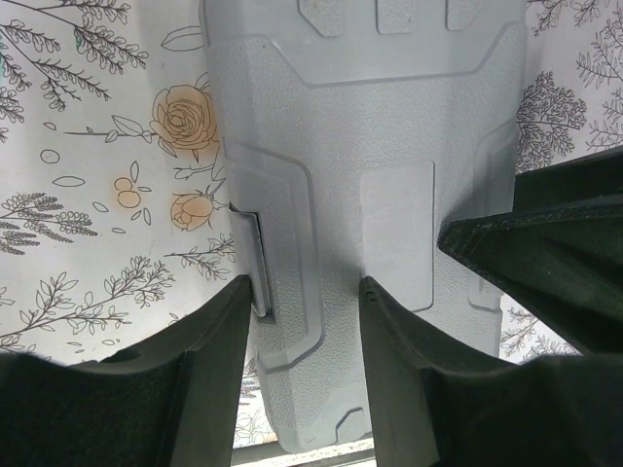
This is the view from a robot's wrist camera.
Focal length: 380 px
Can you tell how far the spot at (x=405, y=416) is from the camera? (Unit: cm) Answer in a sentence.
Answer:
The spot at (x=405, y=416) is at a depth of 7.7 cm.
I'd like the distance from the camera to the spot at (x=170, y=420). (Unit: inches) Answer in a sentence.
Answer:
The depth of the spot at (x=170, y=420) is 2.5 in.
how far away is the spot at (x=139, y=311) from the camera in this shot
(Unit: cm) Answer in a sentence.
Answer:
The range from the camera to the spot at (x=139, y=311) is 17.6 cm.
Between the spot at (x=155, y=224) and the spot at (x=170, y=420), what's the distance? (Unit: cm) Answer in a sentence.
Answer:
The distance of the spot at (x=155, y=224) from the spot at (x=170, y=420) is about 11.9 cm.
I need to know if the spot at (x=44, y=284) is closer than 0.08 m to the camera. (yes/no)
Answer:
no
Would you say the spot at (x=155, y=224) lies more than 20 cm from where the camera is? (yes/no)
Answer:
no
